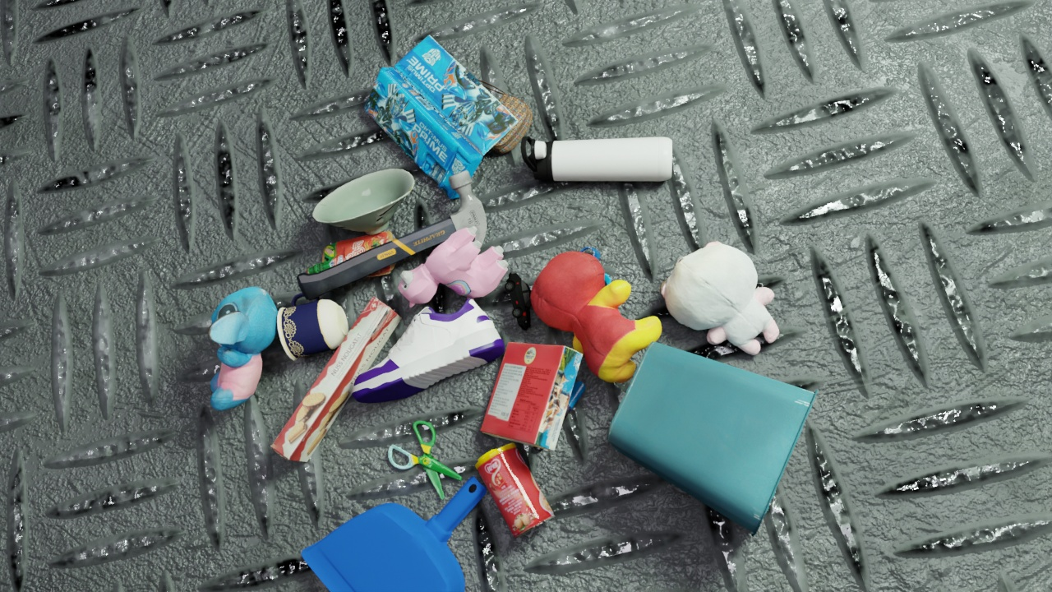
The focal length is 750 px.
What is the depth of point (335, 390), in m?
1.146
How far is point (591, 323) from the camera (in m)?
1.054
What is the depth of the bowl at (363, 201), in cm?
123.6
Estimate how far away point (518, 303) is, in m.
1.156
